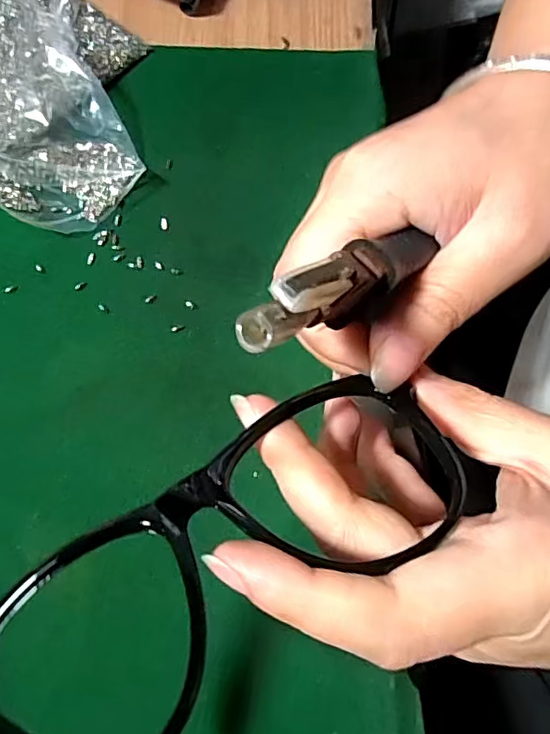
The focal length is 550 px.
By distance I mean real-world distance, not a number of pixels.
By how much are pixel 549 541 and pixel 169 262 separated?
22.2cm

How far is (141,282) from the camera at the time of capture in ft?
0.958

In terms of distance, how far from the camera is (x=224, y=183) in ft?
1.018

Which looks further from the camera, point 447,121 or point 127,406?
point 127,406

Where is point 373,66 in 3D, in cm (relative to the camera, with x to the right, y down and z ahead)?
(5.9, -18.5, 33.1)

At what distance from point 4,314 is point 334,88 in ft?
0.775

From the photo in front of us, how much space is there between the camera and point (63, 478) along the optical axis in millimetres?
264

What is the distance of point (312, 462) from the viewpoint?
15.6cm

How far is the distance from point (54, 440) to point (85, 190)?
143 millimetres

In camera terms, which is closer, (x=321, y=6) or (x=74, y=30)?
(x=74, y=30)

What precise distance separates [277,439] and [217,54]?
0.277 m

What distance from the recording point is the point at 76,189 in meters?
0.297

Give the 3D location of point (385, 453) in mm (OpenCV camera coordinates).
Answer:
(36, 28, 199)

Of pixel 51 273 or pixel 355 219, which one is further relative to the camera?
pixel 51 273

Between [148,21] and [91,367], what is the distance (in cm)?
23.0

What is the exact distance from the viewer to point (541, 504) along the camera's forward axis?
0.143 meters

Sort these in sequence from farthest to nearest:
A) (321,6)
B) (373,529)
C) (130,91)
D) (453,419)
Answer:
(321,6)
(130,91)
(453,419)
(373,529)

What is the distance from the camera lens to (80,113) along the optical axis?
294mm

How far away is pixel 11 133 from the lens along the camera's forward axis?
287mm

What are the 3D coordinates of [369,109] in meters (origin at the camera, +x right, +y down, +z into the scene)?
(0.055, -0.155, 0.324)

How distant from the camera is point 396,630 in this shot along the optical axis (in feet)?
0.403

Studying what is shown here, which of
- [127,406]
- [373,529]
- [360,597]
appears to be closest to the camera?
[360,597]
